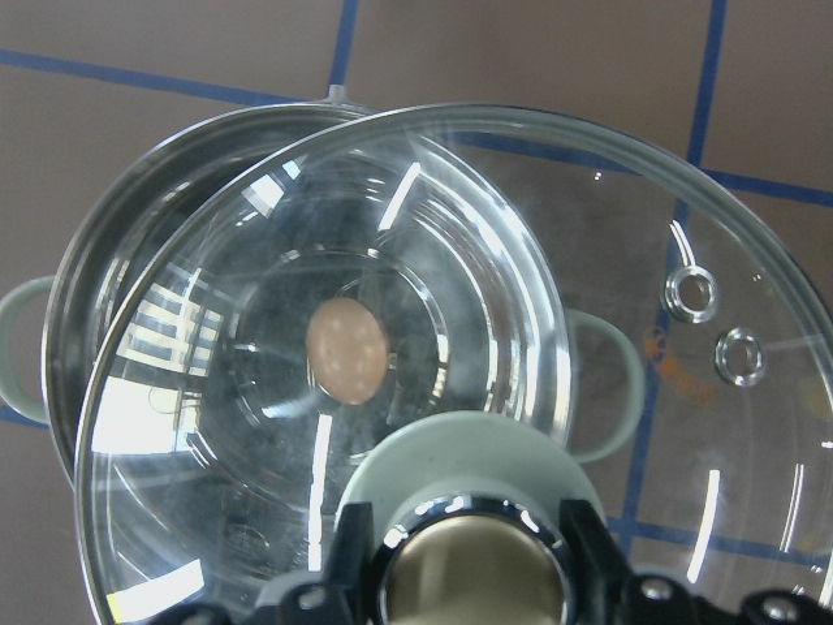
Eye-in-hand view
distance camera to the lid at pixel (392, 222)	252 mm
the egg real width	39 mm
